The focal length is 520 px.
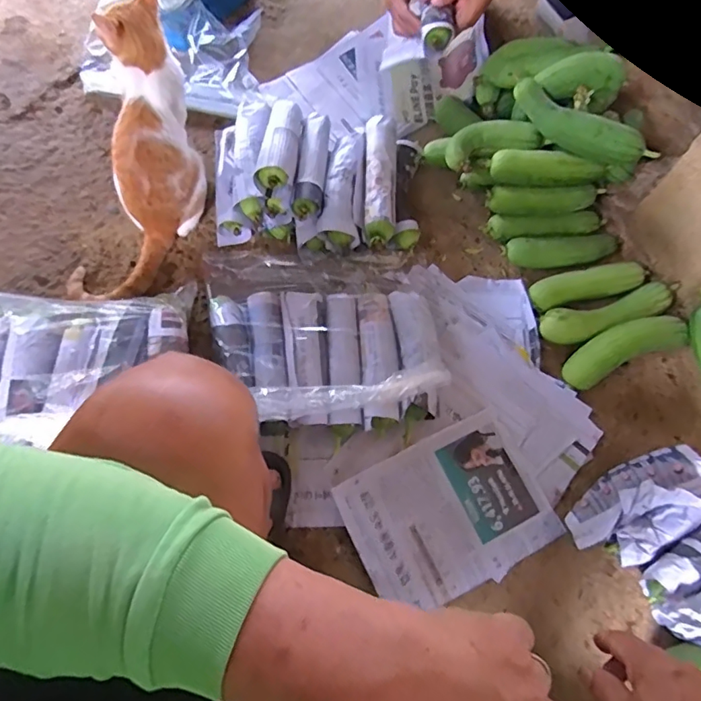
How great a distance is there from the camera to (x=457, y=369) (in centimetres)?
79.8

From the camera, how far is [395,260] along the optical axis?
858 millimetres

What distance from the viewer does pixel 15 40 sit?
1.032m

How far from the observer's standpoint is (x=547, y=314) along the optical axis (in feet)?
2.650

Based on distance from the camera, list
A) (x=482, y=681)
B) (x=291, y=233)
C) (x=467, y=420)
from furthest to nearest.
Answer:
(x=291, y=233)
(x=467, y=420)
(x=482, y=681)

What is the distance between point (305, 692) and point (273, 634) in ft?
0.079

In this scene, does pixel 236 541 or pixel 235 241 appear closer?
pixel 236 541

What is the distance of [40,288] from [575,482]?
34.83 inches

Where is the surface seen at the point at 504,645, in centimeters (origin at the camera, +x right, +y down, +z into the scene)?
(7.3, 14.0, 24.7)

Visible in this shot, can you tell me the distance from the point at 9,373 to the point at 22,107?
0.579 meters

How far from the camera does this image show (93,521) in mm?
230

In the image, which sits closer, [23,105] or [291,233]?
[291,233]

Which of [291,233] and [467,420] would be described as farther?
[291,233]

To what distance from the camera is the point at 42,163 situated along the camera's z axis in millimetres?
923

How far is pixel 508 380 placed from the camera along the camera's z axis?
78.8 centimetres

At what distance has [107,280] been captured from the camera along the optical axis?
84.8cm

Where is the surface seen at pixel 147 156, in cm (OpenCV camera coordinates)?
(-27.7, -26.5, 71.1)

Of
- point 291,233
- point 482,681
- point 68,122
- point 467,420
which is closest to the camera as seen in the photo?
point 482,681

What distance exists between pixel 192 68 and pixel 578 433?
95.5 cm

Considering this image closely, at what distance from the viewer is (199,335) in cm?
81.7

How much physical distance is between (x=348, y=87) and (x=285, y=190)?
13.74 inches

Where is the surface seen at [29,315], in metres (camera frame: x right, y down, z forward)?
(-0.443, -0.048, 0.717)

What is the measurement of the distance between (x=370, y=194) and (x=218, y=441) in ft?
1.971
